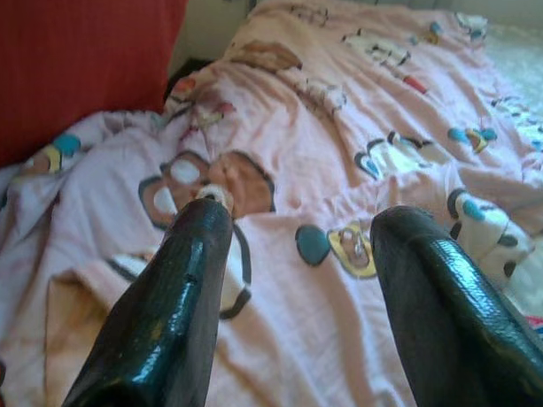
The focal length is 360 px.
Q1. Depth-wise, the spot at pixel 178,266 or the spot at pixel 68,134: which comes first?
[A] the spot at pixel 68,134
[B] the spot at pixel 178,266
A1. [B] the spot at pixel 178,266

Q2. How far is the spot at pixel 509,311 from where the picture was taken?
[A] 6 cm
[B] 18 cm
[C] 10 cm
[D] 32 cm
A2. [A] 6 cm

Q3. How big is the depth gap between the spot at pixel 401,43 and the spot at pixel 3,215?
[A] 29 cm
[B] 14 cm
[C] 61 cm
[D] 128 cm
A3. [C] 61 cm

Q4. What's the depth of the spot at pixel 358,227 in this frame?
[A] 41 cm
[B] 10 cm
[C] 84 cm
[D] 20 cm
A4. [A] 41 cm

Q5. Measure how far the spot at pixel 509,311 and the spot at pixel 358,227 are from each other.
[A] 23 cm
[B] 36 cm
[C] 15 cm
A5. [B] 36 cm

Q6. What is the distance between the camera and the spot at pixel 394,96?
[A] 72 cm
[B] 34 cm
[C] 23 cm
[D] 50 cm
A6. [A] 72 cm

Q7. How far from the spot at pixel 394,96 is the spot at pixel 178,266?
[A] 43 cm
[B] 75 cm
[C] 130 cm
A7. [B] 75 cm

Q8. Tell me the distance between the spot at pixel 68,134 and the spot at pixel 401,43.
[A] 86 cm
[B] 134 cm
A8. [A] 86 cm

